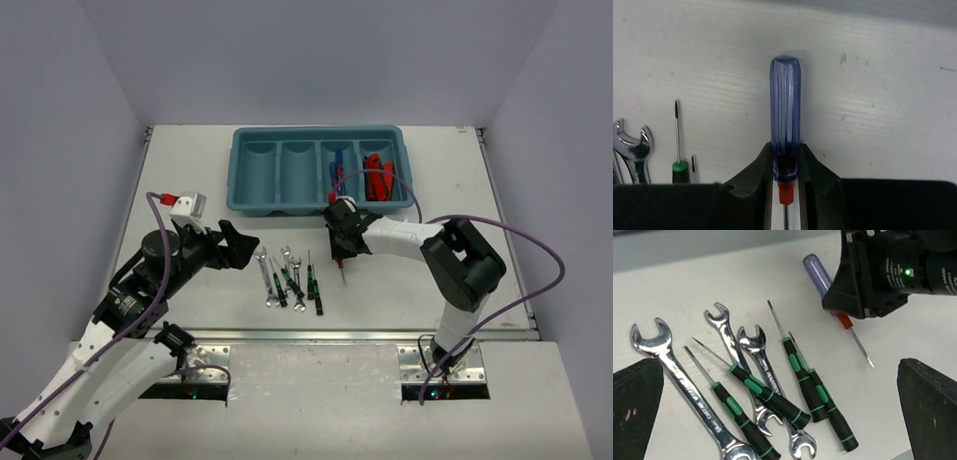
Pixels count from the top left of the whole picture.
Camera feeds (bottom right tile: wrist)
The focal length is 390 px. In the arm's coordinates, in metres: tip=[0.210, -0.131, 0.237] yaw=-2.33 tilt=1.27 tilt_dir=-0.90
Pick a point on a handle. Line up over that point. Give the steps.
Handle: pixel (816, 271)
Spot straight below the gripper: (679, 427)
Error right in the image ≈ 0.138 m
Error up in the image ≈ 0.182 m
Image right, in the arm's axes = (cos(yaw), sin(yaw)) = (cos(-2.33), sin(-2.33)) = (-0.688, -0.725)
Image up, in the arm's axes = (-sin(yaw), cos(yaw)) = (0.725, -0.688)
Move = error right × image right + error up × image up = 0.138 × (-0.688, -0.725) + 0.182 × (0.725, -0.688) = (0.037, -0.225) m
New position = tip + move = (0.210, -0.131) + (0.037, -0.225) = (0.247, -0.356) m
Length of the move = √(0.037² + (-0.225)²) = 0.228 m
Lined up to begin with (within 0.02 m)? 0.228 ≥ 0.02, so no
